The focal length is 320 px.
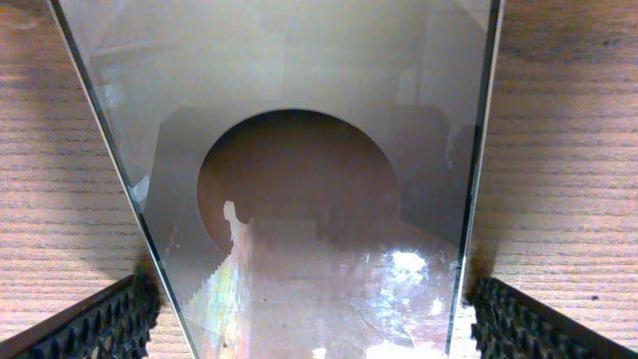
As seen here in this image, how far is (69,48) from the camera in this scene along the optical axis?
0.216 ft

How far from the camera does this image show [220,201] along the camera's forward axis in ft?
0.252

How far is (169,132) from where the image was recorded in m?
0.068

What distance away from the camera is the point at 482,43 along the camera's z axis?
62 mm

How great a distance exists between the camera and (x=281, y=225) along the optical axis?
8.0 cm

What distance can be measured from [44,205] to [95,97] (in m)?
0.039

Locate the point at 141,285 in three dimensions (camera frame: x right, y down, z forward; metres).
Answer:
(-0.049, 0.029, 0.088)

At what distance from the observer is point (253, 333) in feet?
0.324

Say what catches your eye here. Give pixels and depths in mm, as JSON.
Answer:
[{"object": "glossy phone", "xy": [310, 199], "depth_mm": 76}]

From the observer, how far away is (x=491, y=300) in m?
0.088

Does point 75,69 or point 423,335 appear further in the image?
point 423,335

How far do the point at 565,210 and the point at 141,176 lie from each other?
4.15 inches

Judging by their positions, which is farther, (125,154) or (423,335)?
(423,335)

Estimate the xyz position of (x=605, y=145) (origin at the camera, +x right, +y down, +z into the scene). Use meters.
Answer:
(0.066, -0.008, 0.075)

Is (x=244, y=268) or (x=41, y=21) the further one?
(x=244, y=268)

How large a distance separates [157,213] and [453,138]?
0.072 metres

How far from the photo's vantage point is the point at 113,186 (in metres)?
0.081

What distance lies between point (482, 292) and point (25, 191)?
12.6 centimetres
